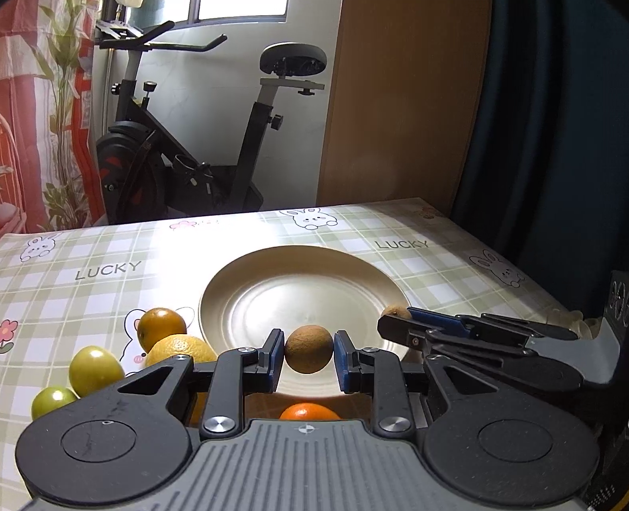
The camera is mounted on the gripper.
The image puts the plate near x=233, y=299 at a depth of 28.3 cm.
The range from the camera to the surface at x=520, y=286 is 38.5 cm.
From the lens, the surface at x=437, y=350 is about 15.6 cm away.
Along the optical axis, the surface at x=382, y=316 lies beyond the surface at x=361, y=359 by 10.7 cm.
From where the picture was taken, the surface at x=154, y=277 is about 31.2 cm away.
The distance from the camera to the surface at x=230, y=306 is 27.4 cm.
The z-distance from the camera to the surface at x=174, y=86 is 108.8 cm.
